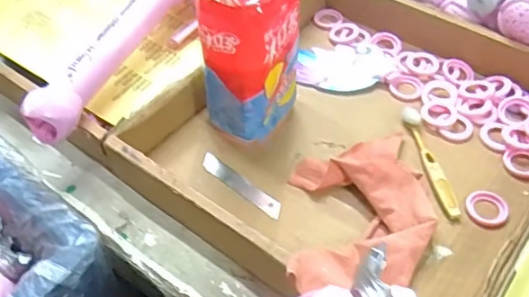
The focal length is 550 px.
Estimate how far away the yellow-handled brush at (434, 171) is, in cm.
55.5
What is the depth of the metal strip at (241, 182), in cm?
54.6
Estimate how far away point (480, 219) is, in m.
0.513
